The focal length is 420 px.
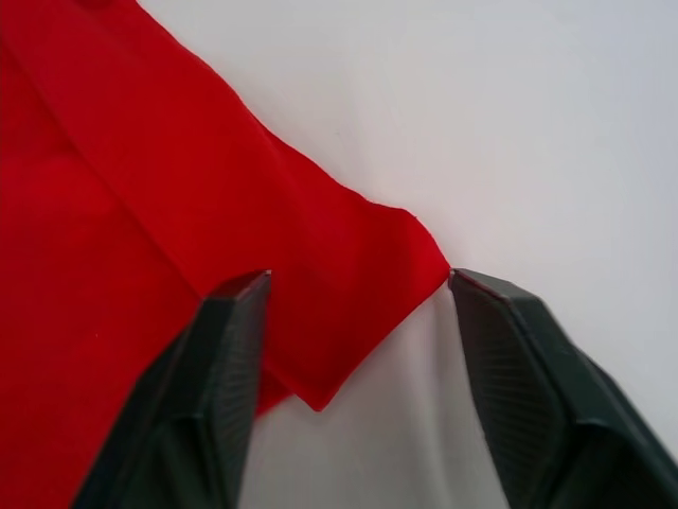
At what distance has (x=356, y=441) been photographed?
0.10m

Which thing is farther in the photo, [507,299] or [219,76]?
[219,76]

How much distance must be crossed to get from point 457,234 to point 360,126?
52mm

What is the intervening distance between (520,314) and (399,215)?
55 millimetres

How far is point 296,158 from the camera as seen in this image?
0.445ft

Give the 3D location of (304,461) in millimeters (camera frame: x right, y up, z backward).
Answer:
(-8, -50, -97)

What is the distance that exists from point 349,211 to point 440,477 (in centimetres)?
7.4

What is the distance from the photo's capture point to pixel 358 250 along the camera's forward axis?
118mm

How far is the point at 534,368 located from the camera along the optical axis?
6.2 cm

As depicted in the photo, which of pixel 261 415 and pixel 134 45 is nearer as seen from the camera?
pixel 261 415

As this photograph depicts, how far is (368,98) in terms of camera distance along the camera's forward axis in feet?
0.48

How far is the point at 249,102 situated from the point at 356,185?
0.177 ft

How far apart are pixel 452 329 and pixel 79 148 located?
0.438 feet

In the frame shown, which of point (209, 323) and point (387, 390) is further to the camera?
point (387, 390)

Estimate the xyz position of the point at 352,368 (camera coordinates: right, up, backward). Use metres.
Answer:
(0.003, -0.030, -0.105)

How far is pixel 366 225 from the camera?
0.12 metres

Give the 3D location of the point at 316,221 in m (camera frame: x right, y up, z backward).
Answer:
(-0.007, 0.009, -0.122)

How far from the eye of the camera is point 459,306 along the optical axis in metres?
0.10

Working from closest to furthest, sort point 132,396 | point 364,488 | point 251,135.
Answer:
point 132,396 < point 364,488 < point 251,135

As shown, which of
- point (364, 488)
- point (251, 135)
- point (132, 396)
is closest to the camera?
point (132, 396)

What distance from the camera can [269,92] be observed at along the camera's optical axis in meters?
0.15

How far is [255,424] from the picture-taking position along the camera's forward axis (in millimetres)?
100

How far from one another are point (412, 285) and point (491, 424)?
39 millimetres
